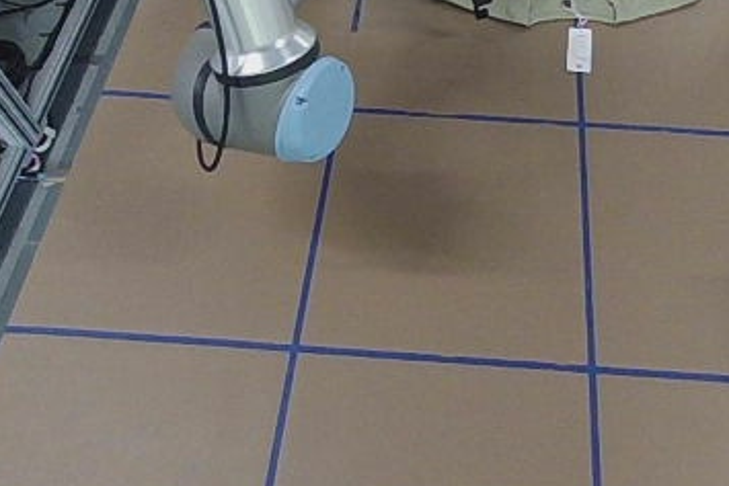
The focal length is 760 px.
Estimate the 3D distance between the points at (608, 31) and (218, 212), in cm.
73.4
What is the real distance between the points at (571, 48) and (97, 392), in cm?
89.8
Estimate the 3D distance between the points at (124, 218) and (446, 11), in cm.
64.5
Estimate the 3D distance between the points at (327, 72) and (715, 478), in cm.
68.0
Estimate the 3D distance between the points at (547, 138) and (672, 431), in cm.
47.0
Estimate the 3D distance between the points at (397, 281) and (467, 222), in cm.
13.8
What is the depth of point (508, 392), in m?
0.989
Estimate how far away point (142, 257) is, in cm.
109.7
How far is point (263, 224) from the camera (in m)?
1.127
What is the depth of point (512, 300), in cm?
106.0
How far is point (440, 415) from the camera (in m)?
0.970
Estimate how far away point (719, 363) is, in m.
1.011
